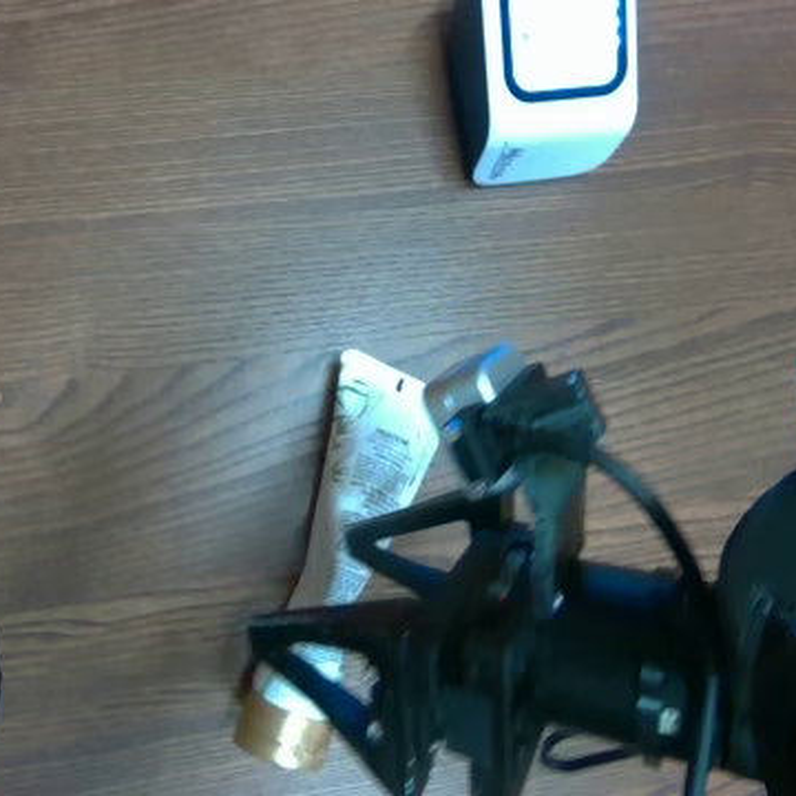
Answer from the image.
The distance from the gripper fingertips to the white tube seen at (381,452) is what?
A) 30 cm
B) 46 cm
Answer: A)
